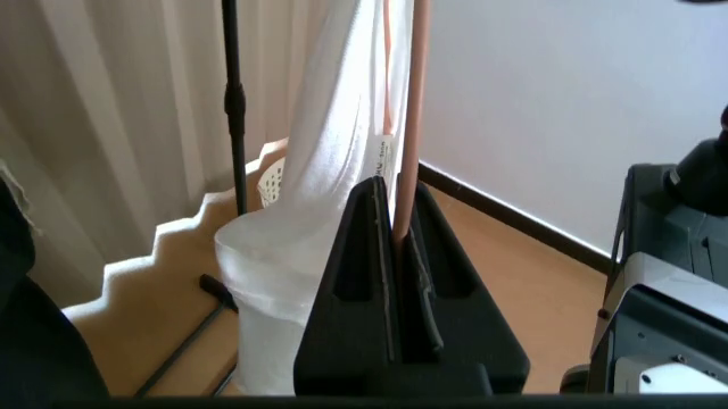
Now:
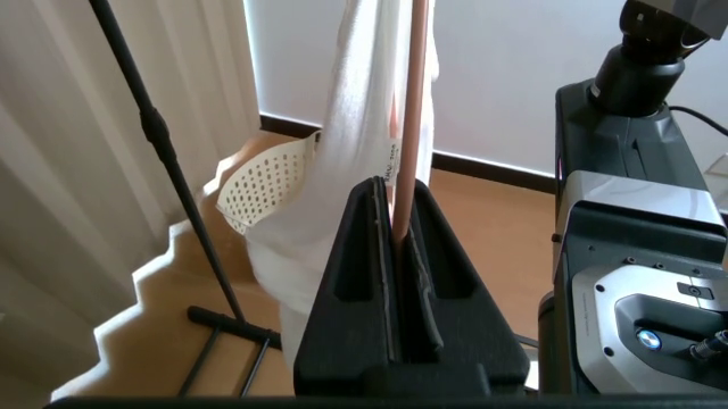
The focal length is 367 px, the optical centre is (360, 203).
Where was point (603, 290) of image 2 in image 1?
[649, 381]
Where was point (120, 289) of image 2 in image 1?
[140, 237]
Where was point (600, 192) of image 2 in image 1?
[661, 280]
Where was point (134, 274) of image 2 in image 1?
[158, 228]
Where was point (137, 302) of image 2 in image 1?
[151, 254]
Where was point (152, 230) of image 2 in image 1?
[189, 193]
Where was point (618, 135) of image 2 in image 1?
[689, 228]
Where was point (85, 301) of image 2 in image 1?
[110, 242]
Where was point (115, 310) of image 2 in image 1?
[129, 255]
